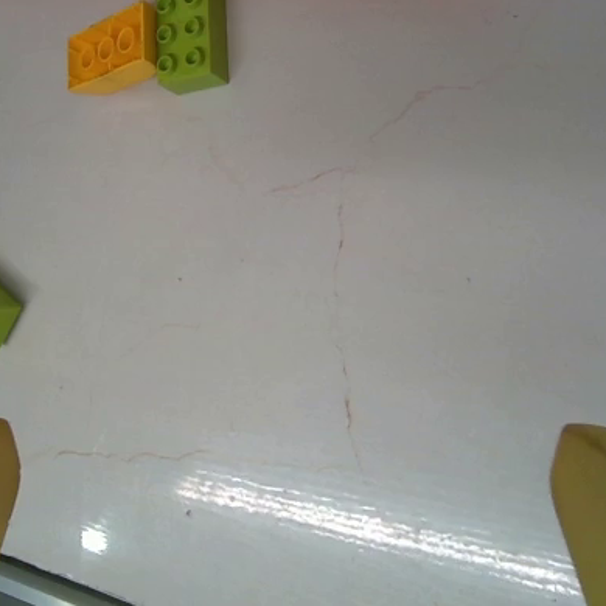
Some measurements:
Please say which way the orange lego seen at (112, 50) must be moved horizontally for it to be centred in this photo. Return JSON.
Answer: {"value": "right"}
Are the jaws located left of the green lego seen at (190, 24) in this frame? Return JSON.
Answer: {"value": false}
